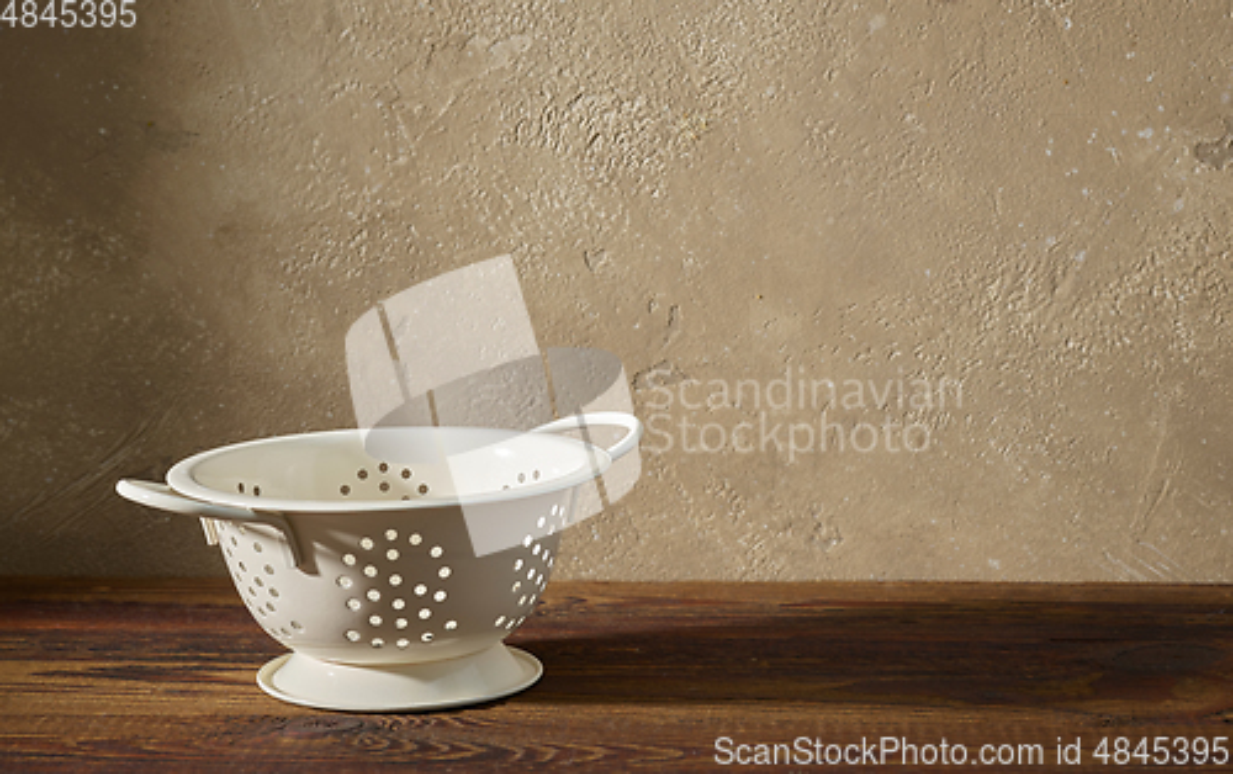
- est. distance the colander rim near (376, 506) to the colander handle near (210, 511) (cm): 8.5
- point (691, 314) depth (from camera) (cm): 119.2
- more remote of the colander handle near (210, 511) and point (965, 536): point (965, 536)
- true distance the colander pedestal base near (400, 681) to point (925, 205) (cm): 51.3
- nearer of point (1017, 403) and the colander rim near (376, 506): colander rim near (376, 506)
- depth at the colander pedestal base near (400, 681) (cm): 92.5
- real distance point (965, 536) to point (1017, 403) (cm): 10.3
